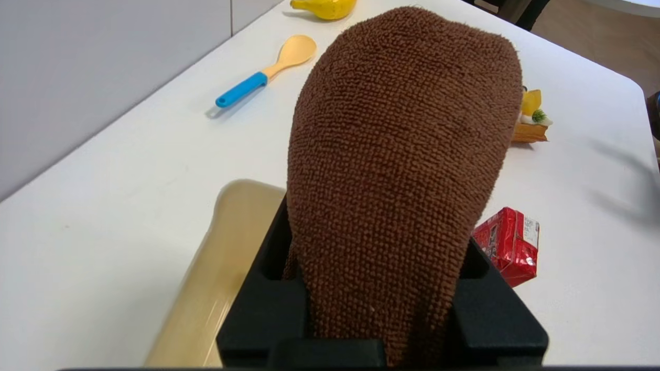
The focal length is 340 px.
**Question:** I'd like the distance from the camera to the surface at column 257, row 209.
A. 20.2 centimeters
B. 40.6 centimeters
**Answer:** A.

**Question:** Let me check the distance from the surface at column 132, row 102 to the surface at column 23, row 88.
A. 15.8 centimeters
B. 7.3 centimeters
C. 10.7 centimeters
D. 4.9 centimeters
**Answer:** C.

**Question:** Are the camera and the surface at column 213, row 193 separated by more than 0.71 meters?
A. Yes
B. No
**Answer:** B.

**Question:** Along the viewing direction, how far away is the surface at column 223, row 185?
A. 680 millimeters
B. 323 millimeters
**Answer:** B.

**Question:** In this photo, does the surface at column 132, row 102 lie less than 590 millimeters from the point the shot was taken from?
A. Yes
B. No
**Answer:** A.

